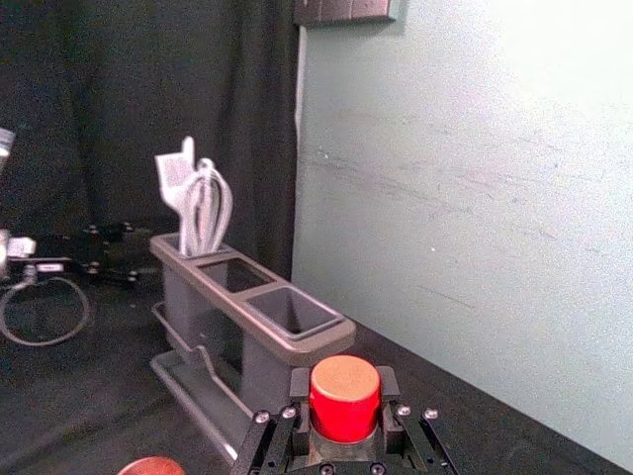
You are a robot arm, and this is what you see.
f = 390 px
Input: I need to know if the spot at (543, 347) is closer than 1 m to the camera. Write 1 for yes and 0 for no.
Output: 1
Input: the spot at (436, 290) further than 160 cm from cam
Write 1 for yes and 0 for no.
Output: 0
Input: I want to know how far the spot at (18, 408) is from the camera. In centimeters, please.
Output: 37.8 cm
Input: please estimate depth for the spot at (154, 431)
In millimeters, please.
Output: 369 mm
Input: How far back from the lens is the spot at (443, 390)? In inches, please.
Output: 18.7 in
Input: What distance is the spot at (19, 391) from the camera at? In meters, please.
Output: 0.397 m
